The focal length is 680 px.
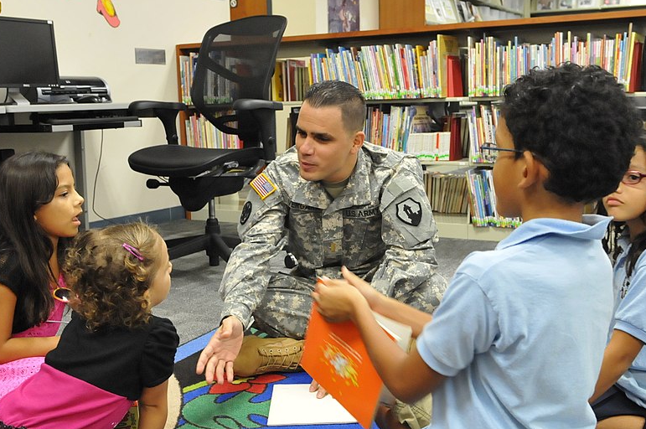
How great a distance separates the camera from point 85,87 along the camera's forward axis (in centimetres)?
366

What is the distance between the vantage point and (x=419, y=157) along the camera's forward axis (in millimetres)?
3898

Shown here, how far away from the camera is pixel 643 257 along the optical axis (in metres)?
1.26

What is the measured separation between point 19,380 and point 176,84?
3405 millimetres

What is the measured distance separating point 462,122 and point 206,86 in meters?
1.48

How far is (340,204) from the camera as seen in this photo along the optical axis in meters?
2.01

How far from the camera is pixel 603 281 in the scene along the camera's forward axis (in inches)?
34.5

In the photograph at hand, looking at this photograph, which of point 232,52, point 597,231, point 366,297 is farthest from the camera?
point 232,52

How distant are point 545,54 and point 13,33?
2.69m

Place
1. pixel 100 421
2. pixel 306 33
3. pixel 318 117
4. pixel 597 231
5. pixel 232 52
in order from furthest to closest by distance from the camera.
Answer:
pixel 306 33
pixel 232 52
pixel 318 117
pixel 100 421
pixel 597 231

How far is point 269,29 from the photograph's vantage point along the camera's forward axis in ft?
10.9

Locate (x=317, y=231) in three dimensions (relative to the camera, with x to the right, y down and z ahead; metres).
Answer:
(-0.02, 0.05, 2.06)

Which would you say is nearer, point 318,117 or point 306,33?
point 318,117

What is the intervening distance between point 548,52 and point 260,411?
2.58 metres

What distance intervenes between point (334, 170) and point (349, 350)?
0.94 metres

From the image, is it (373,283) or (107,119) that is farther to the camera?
(107,119)

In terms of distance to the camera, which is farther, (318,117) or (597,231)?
(318,117)

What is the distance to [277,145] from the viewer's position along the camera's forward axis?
5.04 meters

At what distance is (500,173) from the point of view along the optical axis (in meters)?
0.92

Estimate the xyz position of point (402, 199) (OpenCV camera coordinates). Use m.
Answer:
(0.23, -0.04, 1.94)

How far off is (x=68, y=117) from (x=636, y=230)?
2.87 meters

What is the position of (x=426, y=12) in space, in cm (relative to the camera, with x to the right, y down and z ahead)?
(91, -178, 601)

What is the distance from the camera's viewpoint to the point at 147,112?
3422 millimetres
